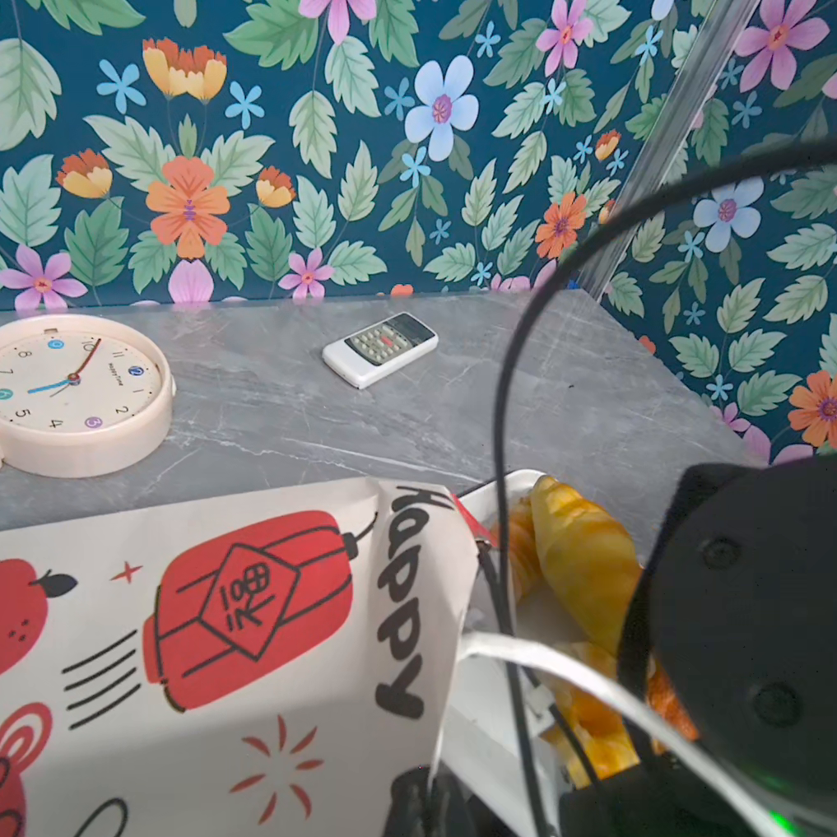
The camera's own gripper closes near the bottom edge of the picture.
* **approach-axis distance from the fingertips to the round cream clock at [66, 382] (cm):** 31.9
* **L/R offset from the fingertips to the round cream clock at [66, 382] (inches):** 9.9 to the left
